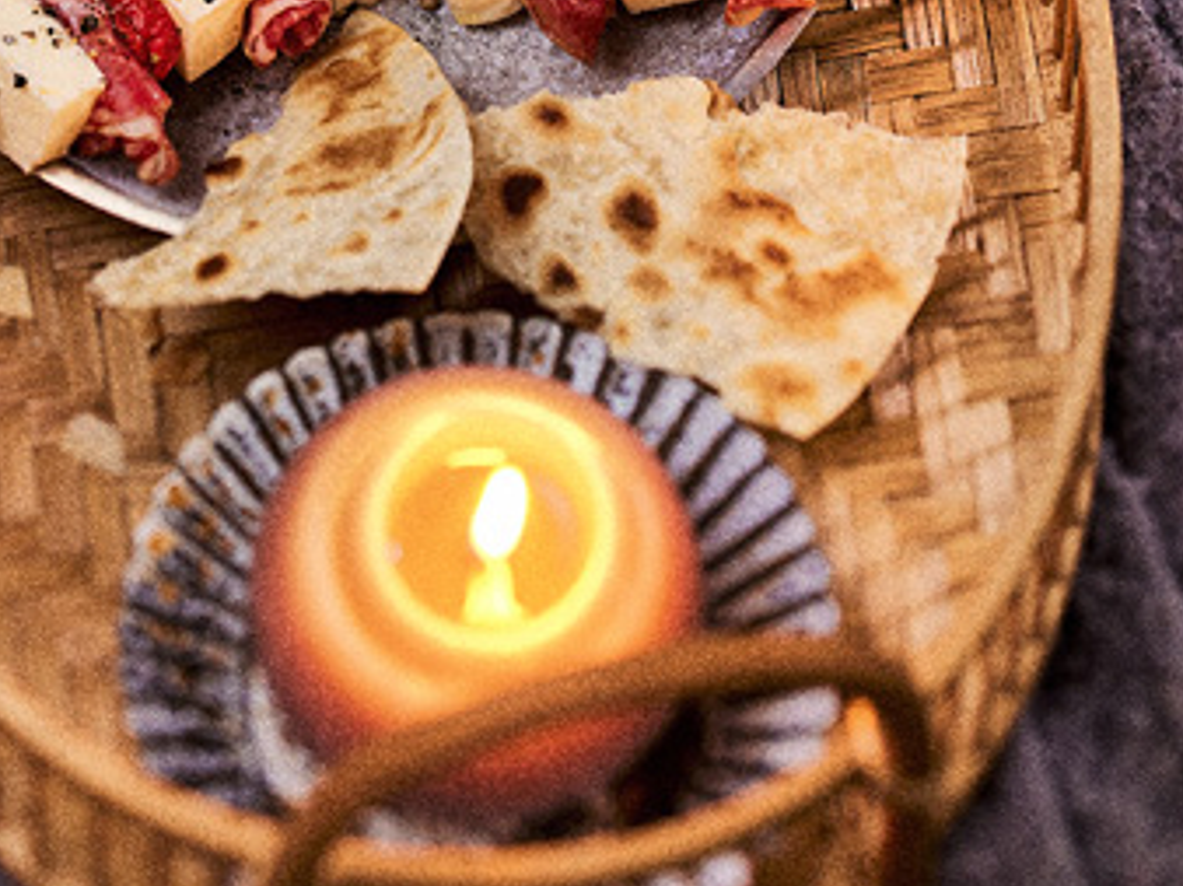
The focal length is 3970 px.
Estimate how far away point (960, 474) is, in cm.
75.9
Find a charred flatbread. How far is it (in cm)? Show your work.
Position in the image: (719, 236)
Edges: (474, 180), (932, 281)
Span in the image = √((932 − 474)² + (281 − 180)²) = 469 px
Actual span ≈ 9.1 cm
Depth = focal length × actual span ÷ span in the image = 3970 × 9.1 ÷ 469 = 77.0 cm
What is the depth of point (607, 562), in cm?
71.2
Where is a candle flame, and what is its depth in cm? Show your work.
Position in the image: (495, 548)
Edges: (488, 621), (505, 464)
Span in the image = √((505 − 488)² + (621 − 464)²) = 158 px
Actual span ≈ 2.8 cm
Depth = focal length × actual span ÷ span in the image = 3970 × 2.8 ÷ 158 = 70.4 cm
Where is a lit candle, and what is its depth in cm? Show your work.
Position in the image: (470, 572)
Edges: (257, 614), (691, 534)
Span in the image = √((691 − 257)² + (614 − 534)²) = 441 px
Actual span ≈ 8.0 cm
Depth = focal length × actual span ÷ span in the image = 3970 × 8.0 ÷ 441 = 72.0 cm
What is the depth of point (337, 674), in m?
0.710
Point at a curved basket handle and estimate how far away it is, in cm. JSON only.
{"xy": [579, 702], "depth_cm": 63.8}
